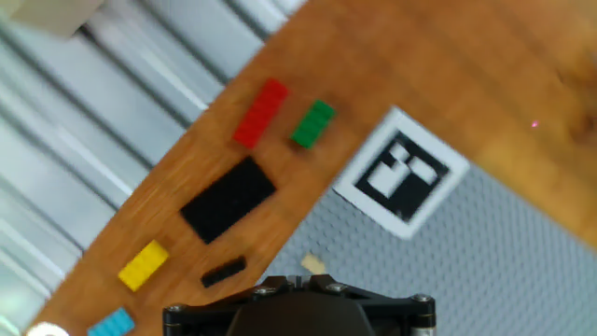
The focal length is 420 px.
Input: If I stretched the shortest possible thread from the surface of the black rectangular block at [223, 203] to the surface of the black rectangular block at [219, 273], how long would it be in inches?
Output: 0.7
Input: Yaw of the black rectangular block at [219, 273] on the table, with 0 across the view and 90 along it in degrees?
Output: 27
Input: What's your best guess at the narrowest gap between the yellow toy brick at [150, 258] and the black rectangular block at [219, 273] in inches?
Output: 1.1
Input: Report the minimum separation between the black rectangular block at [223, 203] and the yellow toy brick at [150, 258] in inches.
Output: 1.0
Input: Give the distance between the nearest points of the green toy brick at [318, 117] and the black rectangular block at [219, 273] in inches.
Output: 3.5
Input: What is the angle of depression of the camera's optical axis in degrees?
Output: 84
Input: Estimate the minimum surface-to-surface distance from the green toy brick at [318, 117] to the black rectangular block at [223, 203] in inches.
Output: 1.2
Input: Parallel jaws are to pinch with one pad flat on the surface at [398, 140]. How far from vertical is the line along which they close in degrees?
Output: 1
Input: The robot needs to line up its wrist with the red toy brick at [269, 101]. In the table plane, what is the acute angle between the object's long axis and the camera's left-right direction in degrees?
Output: 57
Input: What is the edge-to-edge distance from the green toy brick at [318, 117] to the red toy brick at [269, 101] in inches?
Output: 0.7
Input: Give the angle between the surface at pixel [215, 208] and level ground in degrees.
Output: 1
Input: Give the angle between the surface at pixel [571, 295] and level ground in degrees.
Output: 0
